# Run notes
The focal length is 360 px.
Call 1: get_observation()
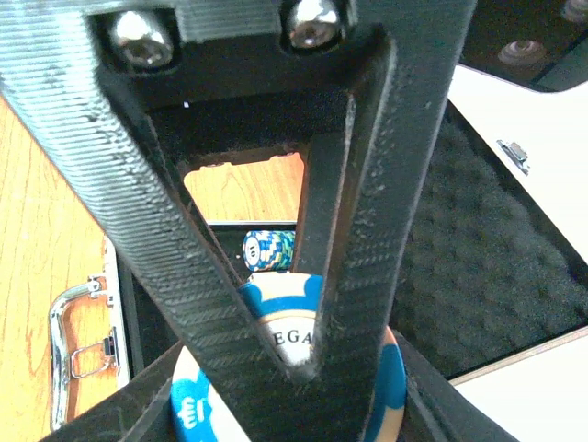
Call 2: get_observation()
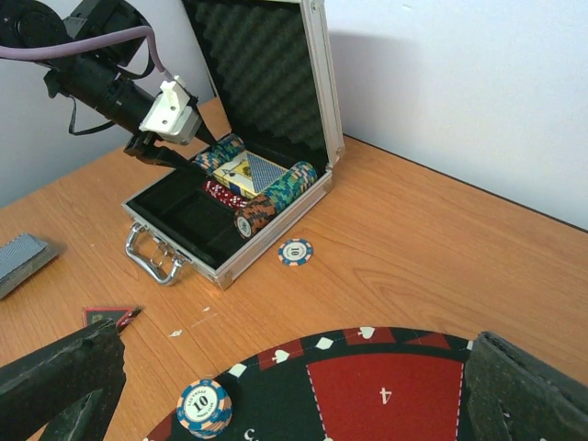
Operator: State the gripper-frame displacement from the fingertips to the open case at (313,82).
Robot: Right 1.5 centimeters; up 2.1 centimeters; forward 35.5 centimeters
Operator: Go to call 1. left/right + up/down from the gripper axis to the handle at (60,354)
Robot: Left 16.3 centimeters; down 12.2 centimeters
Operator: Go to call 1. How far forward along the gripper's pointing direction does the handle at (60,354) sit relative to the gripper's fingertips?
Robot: 10.1 centimeters
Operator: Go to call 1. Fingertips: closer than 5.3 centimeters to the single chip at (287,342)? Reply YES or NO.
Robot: YES
